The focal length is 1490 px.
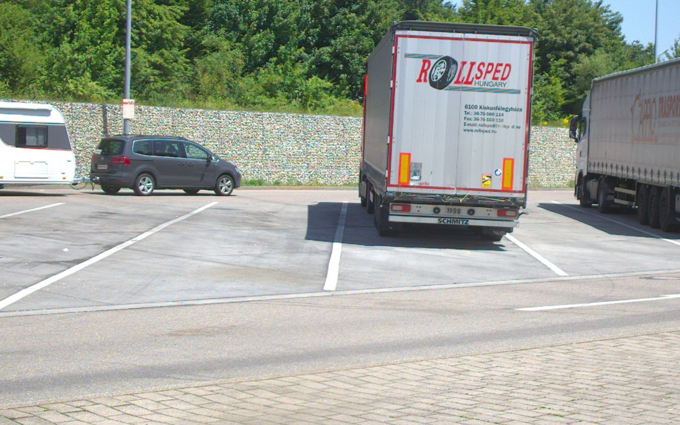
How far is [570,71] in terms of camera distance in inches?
2734

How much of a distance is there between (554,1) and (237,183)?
3280cm

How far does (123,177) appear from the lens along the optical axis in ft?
137

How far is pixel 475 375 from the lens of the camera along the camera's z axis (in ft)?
33.4

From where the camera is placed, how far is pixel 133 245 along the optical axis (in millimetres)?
24563

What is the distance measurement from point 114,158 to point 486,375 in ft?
109

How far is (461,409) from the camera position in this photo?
8.69m

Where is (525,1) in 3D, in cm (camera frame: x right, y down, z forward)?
(872, -988, 6999)

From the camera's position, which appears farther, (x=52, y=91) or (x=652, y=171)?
(x=52, y=91)

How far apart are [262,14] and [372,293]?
39.0 meters

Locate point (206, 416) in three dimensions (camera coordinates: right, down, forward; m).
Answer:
(-0.74, 1.13, 8.30)

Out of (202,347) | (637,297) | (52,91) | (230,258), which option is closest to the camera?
(202,347)

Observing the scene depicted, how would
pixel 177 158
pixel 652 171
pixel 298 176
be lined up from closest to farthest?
pixel 652 171 → pixel 177 158 → pixel 298 176

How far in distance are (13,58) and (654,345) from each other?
39.2 metres

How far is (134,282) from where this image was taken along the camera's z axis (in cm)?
1901

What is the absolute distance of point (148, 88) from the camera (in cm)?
5204

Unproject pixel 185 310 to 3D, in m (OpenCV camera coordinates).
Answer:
(-1.67, 1.05, 16.20)

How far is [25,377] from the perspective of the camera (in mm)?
10569

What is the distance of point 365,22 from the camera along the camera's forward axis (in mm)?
59809

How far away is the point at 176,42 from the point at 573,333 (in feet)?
134

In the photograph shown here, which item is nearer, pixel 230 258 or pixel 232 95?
pixel 230 258

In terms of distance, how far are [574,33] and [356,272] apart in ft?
167

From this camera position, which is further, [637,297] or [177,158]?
[177,158]
